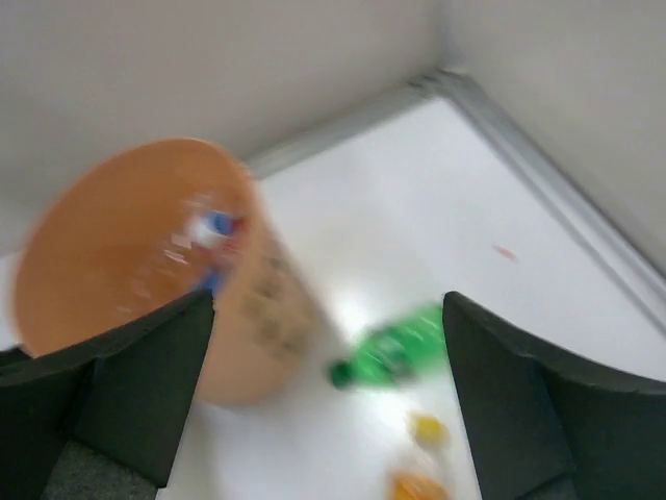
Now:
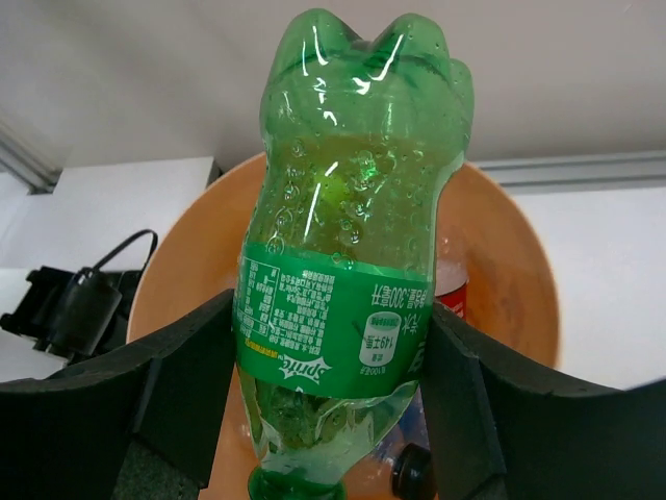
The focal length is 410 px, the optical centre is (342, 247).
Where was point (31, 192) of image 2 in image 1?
out of view
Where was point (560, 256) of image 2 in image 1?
[364, 191]
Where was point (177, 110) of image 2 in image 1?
[39, 189]
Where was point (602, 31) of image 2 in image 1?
[324, 32]
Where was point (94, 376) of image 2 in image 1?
on the gripper
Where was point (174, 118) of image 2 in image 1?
[39, 197]
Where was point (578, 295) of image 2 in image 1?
[381, 211]
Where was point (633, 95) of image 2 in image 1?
[373, 66]
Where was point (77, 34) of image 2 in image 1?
out of view
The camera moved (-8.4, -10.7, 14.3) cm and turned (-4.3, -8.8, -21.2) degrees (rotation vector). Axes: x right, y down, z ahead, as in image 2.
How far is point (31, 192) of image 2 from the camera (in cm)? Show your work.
Match in image 1: out of view, so can't triangulate
Depth ≈ 65.2 cm
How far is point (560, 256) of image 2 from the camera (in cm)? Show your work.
Match in image 1: (364, 191)
Lens distortion: small
With the camera's turn undone = (364, 191) rotated by (4.3, 8.8, 21.2) degrees = (453, 182)
Shift in x = 453 - 560 = -107 px
Pixels from centre = 453 - 342 = 111 px
Depth = (focal length × move right - pixels from centre × move ahead) / shift = (410 × (-8.4) - 111 × 14.3) / (-107) = (-3444 - 1587.3) / (-107) = -5031.3 / (-107) = 47.0 cm
